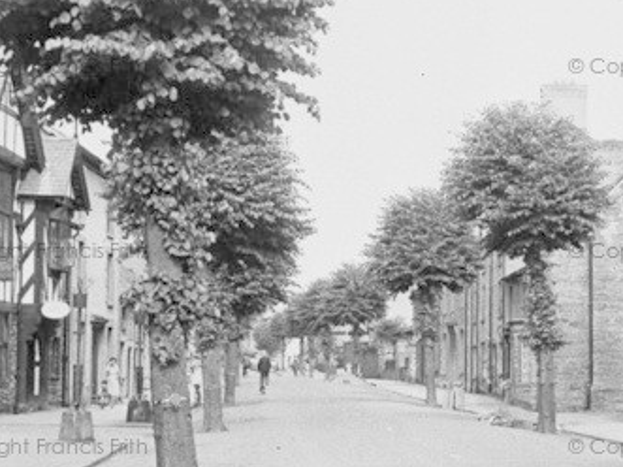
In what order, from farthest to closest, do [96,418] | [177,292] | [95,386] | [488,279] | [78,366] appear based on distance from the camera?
1. [488,279]
2. [95,386]
3. [96,418]
4. [78,366]
5. [177,292]

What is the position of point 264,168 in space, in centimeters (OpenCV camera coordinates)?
(-116, -161, 3409)

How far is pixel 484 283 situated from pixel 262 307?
20771 millimetres

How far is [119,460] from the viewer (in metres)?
24.0

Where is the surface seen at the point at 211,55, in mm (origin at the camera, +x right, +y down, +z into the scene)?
(-967, -1732, 13458)

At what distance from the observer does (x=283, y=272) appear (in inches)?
1700

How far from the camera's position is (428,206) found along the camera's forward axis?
54.6 metres

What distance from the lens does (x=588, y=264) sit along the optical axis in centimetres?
4916

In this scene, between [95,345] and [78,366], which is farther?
[95,345]

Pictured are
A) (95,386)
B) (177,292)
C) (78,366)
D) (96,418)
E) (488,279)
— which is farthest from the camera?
(488,279)

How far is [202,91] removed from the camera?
14.0 metres

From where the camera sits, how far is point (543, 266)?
36.2 meters

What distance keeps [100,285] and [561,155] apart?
906 inches

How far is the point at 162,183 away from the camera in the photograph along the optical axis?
14024mm

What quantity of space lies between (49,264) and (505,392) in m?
22.5

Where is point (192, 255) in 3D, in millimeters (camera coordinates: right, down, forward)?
(-1211, 223, 14146)

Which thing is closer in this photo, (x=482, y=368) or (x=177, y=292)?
(x=177, y=292)

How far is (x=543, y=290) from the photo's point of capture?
35.9 metres

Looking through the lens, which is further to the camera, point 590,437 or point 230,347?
point 230,347

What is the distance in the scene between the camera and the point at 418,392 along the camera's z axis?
7250cm

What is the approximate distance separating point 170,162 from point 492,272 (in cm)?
5075

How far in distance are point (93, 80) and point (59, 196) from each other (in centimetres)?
2619

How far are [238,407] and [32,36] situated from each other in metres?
35.8
